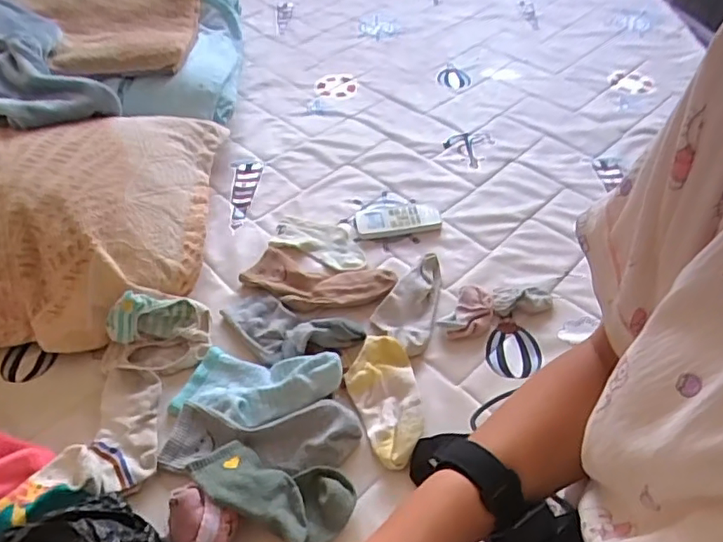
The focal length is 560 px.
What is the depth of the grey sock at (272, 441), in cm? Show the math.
Edge pixels: (165, 441), (362, 433)
True size ≈ 21.5 cm
Apparent size = sqrt((362 - 165)^2 + (441 - 433)^2) = 197 px
Depth = focal length * true size / apparent size = 560 * 21.5 / 197 = 61.1 cm
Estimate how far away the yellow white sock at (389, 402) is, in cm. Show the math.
Edge pixels: (365, 341), (410, 455)
True size ≈ 14.3 cm
Apparent size = sqrt((410 - 365)^2 + (455 - 341)^2) = 123 px
Depth = focal length * true size / apparent size = 560 * 14.3 / 123 = 65.1 cm
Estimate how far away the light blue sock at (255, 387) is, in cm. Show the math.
Edge pixels: (184, 385), (333, 392)
True size ≈ 17.3 cm
Apparent size = sqrt((333 - 184)^2 + (392 - 385)^2) = 149 px
Depth = focal length * true size / apparent size = 560 * 17.3 / 149 = 65.0 cm
